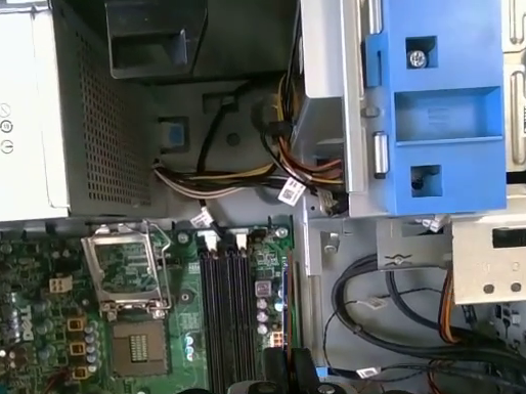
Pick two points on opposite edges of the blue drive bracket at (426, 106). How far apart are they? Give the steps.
True span ≈ 4.1 cm
Endpoints: (378, 108), (502, 104)
Span in the image = sqrt((502 - 378)^2 + (108 - 104)^2) = 124 px
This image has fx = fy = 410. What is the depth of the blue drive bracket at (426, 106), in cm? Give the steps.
Distance from the camera = focal length * true span / span in the image = 410 * 4.1 / 124 = 13.6 cm
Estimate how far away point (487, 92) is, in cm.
13.9
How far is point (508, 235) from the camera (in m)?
0.15
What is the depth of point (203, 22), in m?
0.15
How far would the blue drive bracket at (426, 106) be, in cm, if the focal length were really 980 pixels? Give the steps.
Distance from the camera = focal length * true span / span in the image = 980 * 4.1 / 124 = 32.4 cm
